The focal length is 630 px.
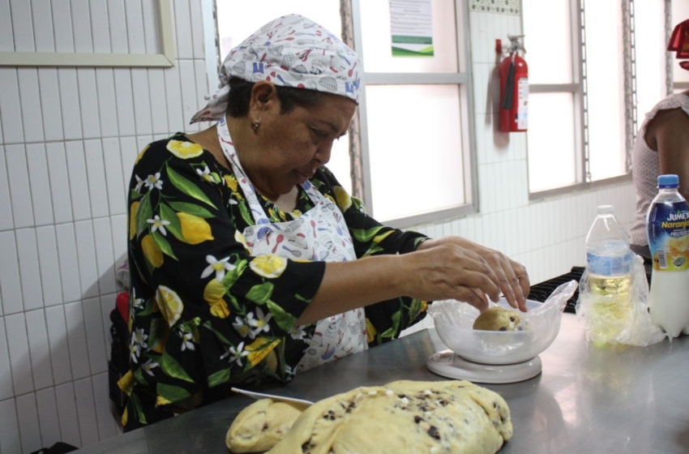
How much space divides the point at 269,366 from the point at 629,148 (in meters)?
4.40

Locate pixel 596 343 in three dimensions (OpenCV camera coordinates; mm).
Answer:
(559, 257, 1391)

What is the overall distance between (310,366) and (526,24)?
3278 mm

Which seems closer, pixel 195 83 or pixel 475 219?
pixel 195 83

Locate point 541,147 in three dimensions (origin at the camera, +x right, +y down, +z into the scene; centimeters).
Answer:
(133, -54, 424)

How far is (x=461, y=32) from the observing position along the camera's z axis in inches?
139

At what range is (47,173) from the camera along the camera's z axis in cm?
218

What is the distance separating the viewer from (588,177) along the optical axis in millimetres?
4473

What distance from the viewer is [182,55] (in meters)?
2.46

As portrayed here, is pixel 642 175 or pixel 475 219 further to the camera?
pixel 475 219

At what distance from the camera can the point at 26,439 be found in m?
2.19

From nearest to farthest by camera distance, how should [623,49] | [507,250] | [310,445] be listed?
[310,445] < [507,250] < [623,49]

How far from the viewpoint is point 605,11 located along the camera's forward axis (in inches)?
181

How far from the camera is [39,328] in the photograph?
2203 millimetres

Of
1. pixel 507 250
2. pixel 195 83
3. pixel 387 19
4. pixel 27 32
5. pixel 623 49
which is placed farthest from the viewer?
pixel 623 49

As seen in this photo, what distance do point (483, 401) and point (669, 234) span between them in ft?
2.21

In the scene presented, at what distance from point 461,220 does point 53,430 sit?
2.29 m

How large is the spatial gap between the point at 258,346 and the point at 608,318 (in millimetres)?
787

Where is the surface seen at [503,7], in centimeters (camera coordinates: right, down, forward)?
(94, -130, 371)

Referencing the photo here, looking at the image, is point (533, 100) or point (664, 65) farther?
point (664, 65)

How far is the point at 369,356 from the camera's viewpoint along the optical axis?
4.61ft

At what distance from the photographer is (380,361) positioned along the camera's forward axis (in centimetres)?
136

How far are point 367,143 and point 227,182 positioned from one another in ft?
6.26
